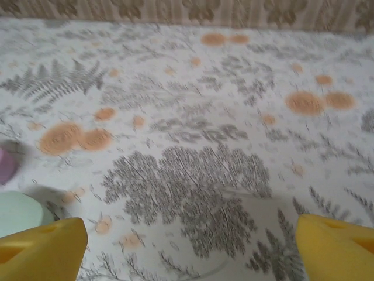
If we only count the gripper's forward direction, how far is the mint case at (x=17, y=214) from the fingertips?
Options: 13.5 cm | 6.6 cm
6.6 cm
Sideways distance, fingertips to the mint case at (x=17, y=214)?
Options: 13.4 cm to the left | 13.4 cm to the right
13.4 cm to the left
